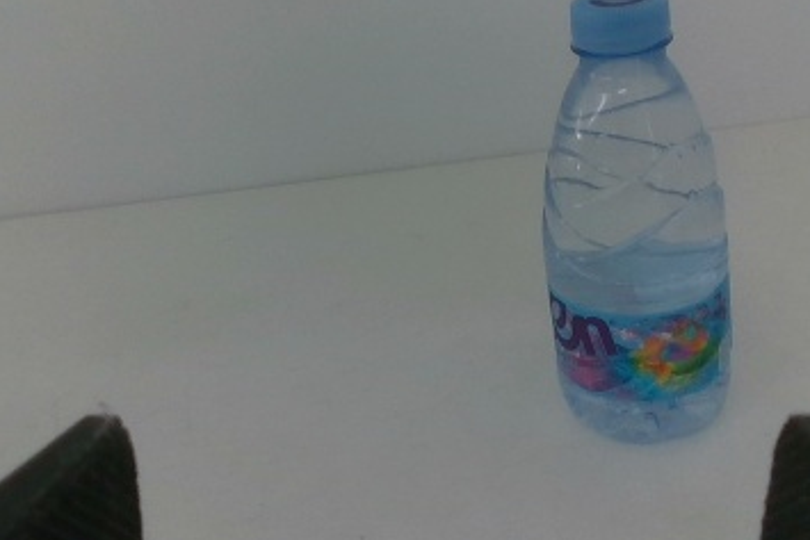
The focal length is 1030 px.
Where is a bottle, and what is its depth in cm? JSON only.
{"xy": [633, 192], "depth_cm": 32.8}
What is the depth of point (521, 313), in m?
0.472
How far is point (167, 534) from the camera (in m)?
0.376
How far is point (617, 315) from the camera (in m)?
0.346
